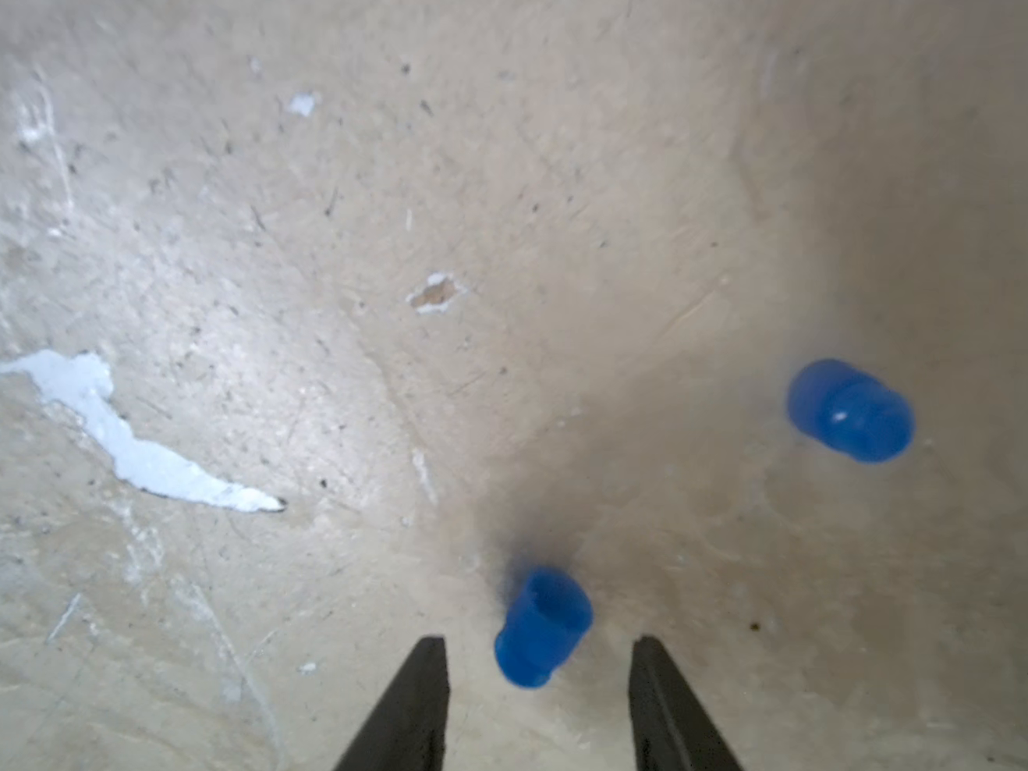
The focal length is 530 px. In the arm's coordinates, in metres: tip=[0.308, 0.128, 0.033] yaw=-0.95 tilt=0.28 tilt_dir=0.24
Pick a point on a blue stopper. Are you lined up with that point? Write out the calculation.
Blue stopper: pixel (547, 624)
Where the gripper would land: (533, 623)
Error right in the picture ~ 0.003 m
Error up in the picture ~ 0.000 m
Picture right, in the arm's axes = (cos(yaw), sin(yaw)) = (cos(-0.95), sin(-0.95)) = (0.582, -0.813)
Picture up, in the arm's axes = (-sin(yaw), cos(yaw)) = (0.813, 0.582)
Move = error right * picture right + error up * picture up = 0.003 * (0.582, -0.813) + 0.000 * (0.813, 0.582) = (0.002, -0.002) m
Goal = tip + move = (0.308, 0.128) + (0.002, -0.002) = (0.310, 0.126) m
Distance to move = sqrt(0.002**2 + (-0.002)**2) = 0.003 m
Lined up (within 0.02 m)? 0.003 < 0.02, so yes
